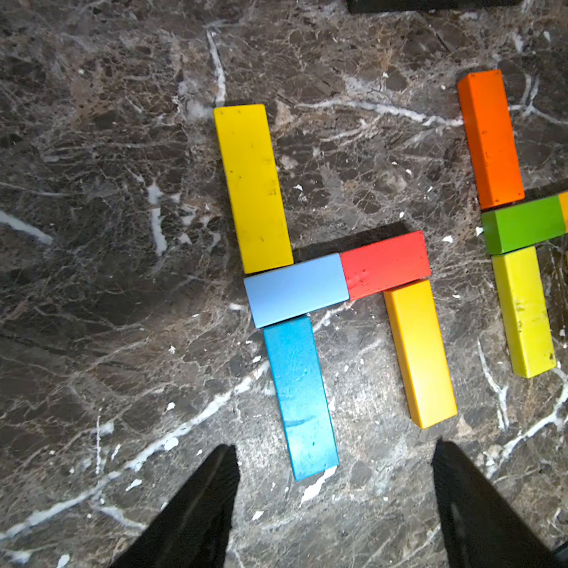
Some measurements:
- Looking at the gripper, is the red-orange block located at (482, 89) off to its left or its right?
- Right
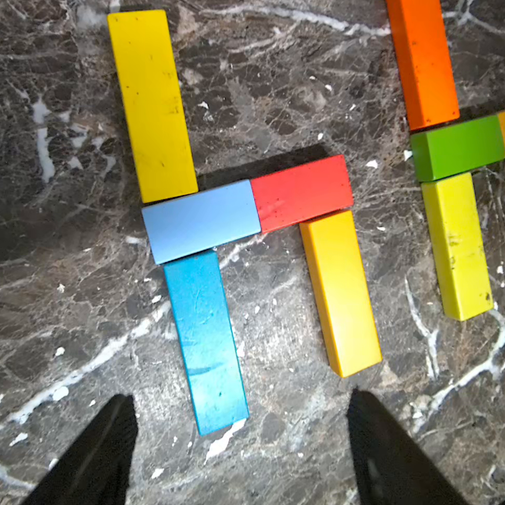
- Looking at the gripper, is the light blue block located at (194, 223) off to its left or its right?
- Left
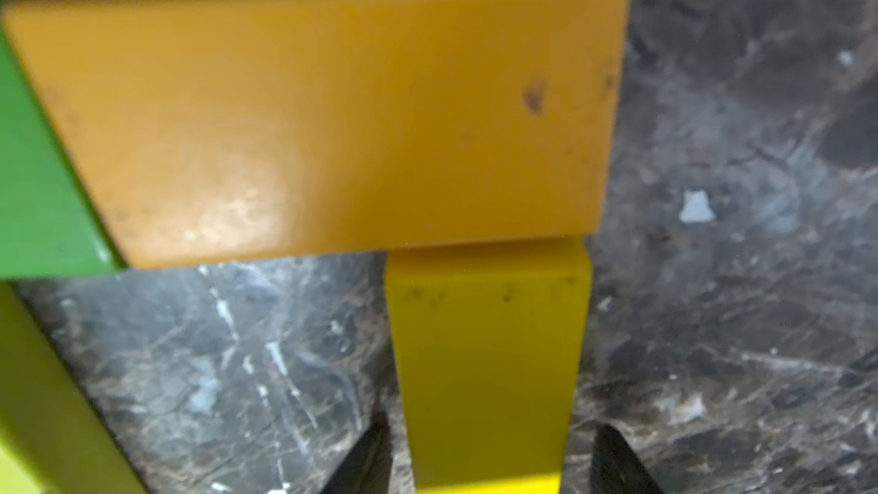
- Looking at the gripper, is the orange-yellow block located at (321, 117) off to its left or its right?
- Left
